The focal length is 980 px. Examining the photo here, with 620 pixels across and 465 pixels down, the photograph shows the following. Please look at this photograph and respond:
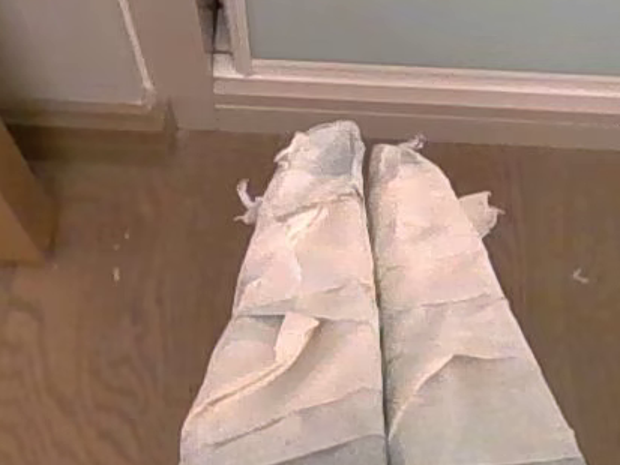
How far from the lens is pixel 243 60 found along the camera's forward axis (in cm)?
69.9

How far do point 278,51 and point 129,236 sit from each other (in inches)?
7.02

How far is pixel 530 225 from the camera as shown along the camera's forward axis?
749mm

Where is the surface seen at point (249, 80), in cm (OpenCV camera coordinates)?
(-4.6, -11.4, 72.4)

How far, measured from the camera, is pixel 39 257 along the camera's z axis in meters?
0.701

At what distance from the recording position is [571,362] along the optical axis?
70.9 cm

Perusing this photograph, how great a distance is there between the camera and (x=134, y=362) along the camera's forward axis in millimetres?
700

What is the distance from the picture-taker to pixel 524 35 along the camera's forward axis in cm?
67.4

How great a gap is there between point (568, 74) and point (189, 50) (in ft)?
0.902

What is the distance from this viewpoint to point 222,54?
28.47 inches

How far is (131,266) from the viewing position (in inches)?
28.60

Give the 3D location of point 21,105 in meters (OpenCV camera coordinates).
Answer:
(-0.213, -0.094, 0.709)

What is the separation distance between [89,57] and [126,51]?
27mm

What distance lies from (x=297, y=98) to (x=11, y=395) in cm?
30.1

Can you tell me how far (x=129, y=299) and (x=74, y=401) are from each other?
84 mm

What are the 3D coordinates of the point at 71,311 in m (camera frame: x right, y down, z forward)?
(-0.176, 0.057, 0.712)

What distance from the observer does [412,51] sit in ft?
2.292
